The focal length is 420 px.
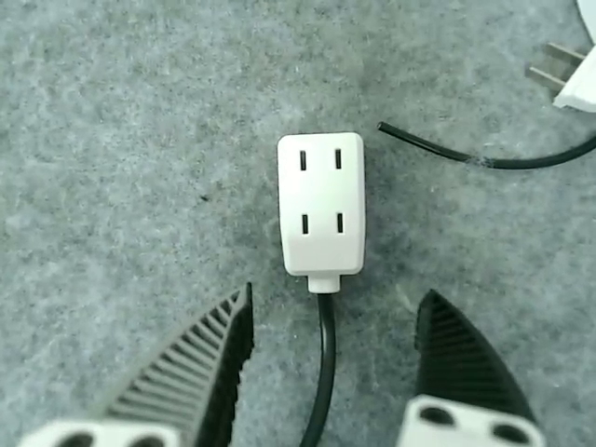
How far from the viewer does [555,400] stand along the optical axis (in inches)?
6.25

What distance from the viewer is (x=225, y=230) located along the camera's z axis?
0.542ft

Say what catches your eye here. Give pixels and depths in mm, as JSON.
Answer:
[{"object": "white two-socket outlet block", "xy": [321, 199], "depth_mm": 144}]

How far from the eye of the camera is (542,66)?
17.3 centimetres

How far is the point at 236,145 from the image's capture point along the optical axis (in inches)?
6.66

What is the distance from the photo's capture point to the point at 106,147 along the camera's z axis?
0.554 ft

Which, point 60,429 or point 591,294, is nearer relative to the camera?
point 60,429

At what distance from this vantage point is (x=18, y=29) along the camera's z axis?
174mm

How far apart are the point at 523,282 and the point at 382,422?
76 mm

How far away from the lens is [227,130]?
0.557 ft

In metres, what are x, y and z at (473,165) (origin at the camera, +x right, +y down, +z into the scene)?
(0.071, -0.023, 0.169)

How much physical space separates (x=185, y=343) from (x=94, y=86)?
0.410 feet

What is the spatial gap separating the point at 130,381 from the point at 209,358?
16mm

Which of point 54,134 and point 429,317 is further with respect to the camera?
point 54,134

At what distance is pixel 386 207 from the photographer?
167 millimetres

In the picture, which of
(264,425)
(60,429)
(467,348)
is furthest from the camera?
(264,425)

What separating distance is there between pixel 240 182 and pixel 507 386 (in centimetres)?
11.5

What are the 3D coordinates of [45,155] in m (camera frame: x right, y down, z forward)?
(-0.100, -0.027, 0.168)
